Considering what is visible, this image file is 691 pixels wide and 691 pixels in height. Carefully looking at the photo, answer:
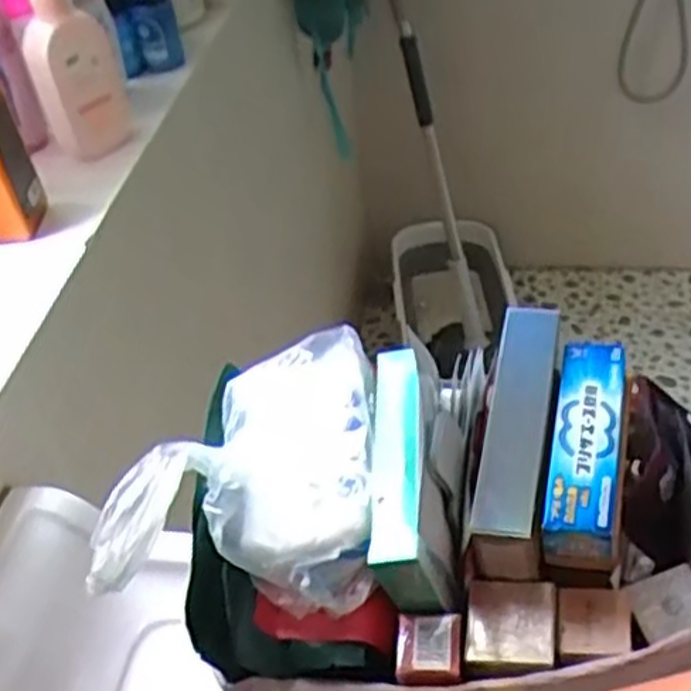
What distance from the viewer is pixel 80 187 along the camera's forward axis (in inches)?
34.78

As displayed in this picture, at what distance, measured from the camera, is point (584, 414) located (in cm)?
43.5

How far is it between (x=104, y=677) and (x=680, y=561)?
40.1 cm

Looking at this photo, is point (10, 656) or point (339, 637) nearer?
point (339, 637)

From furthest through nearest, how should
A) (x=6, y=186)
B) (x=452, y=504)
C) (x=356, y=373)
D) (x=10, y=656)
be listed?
(x=6, y=186) > (x=10, y=656) > (x=356, y=373) > (x=452, y=504)

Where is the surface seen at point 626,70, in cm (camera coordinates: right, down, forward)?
(49.3, -48.3, 159.2)

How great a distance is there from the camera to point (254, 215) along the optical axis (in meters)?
1.787

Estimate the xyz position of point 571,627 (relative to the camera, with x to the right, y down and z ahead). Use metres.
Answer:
(0.106, 0.133, 0.423)

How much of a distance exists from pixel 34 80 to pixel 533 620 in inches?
27.51

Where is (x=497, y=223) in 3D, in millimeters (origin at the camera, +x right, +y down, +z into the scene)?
(414, -333, 2475)

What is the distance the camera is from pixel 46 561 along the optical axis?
0.648 meters

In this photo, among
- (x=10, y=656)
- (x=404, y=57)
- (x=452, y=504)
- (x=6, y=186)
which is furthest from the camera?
(x=404, y=57)

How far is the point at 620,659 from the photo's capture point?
402 millimetres

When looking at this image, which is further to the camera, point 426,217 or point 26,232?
point 426,217

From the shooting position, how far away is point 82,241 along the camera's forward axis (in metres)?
0.795

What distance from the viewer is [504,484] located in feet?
1.360

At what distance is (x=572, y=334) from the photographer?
2048 millimetres

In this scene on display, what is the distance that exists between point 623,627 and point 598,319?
1.776 m

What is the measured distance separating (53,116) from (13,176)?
0.412 ft

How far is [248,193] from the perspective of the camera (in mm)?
1733

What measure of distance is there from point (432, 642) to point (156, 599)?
0.312 metres

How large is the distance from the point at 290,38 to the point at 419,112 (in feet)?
1.125

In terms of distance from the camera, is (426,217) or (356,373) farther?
(426,217)
